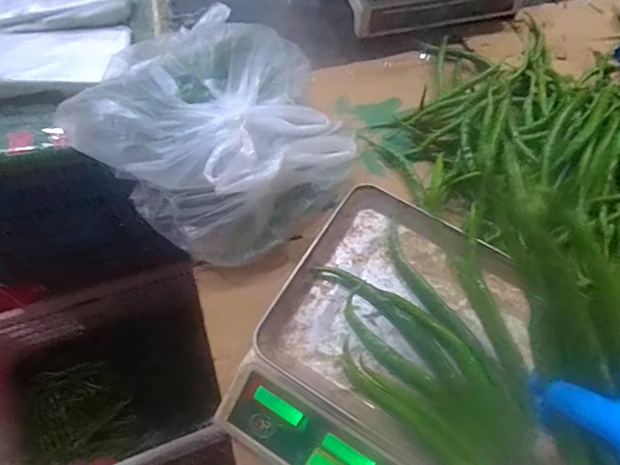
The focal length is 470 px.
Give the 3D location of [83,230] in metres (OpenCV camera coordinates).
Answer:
(-0.496, -0.004, 1.010)

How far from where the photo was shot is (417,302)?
509 millimetres

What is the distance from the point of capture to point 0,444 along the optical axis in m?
1.144

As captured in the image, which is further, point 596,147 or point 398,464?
point 596,147

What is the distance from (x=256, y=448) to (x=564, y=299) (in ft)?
1.160

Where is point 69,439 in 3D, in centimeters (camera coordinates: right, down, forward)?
(-63.3, 54.4, 122.7)

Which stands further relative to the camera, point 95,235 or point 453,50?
point 95,235

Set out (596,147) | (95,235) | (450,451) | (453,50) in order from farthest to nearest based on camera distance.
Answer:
1. (95,235)
2. (453,50)
3. (596,147)
4. (450,451)

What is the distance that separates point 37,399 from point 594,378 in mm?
1307

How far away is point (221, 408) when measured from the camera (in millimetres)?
518

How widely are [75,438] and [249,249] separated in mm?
997

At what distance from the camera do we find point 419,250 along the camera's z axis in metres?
0.533

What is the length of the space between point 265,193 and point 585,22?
71.5 centimetres

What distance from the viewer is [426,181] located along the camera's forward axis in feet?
2.212

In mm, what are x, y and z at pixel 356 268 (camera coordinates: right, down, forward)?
(52, 40, 518)

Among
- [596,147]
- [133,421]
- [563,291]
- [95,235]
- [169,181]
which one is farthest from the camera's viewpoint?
[133,421]

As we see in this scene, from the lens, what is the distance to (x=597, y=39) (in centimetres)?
83.2

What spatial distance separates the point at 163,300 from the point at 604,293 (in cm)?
115.3

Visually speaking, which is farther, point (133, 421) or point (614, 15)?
point (133, 421)

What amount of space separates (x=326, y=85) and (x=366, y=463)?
0.552 meters

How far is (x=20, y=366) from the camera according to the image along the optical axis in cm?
120.8

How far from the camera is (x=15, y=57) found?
785 millimetres

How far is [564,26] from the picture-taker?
84.6 cm
